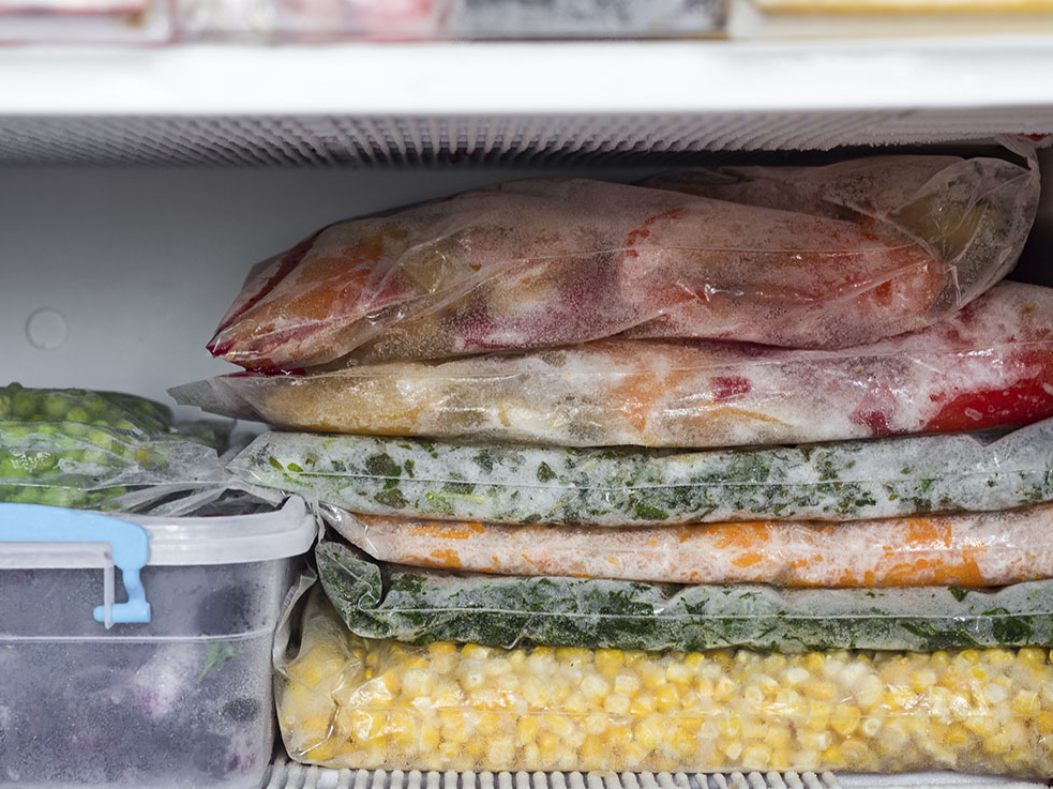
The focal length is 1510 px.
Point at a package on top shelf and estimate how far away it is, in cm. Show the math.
Position in the image: (640, 266)
Opposite edges: (228, 310), (1032, 214)
Size in the image = sqrt((1032 - 228)**2 + (310 - 214)**2) = 810 px
Actual size ~ 24.6 cm
Depth = focal length * actual size / size in the image = 1510 * 24.6 / 810 = 45.9 cm
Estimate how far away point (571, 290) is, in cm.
45.7
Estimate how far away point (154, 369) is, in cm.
56.8
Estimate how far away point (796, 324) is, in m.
0.455
